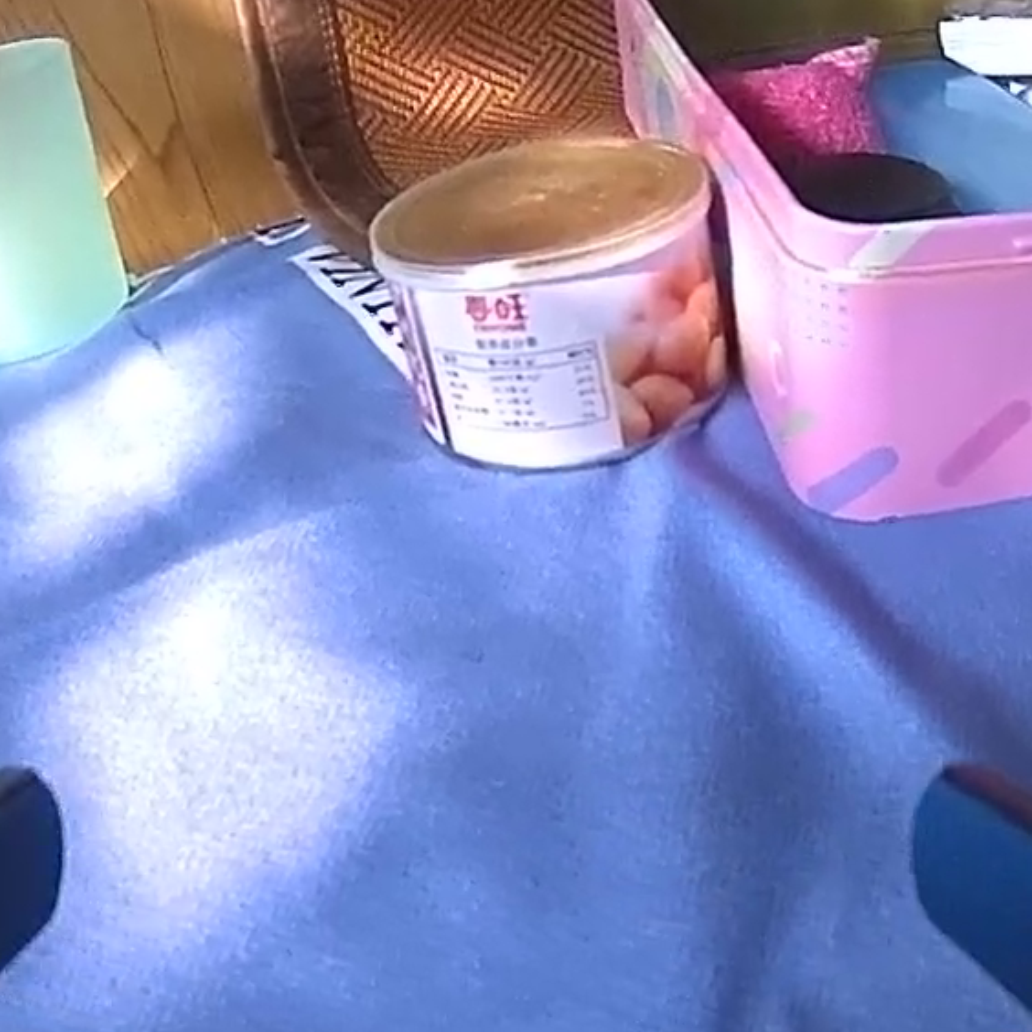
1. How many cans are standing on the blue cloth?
There is one can on the cloth.
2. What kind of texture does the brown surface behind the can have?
A woven, basket-like texture
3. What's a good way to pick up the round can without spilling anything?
Grip its sides and keep it upright
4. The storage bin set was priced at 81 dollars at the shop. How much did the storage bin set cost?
81 dollars
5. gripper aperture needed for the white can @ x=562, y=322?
The white can @ x=562, y=322 is roughly 7.6 centimetres across.
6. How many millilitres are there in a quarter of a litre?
250 millilitres
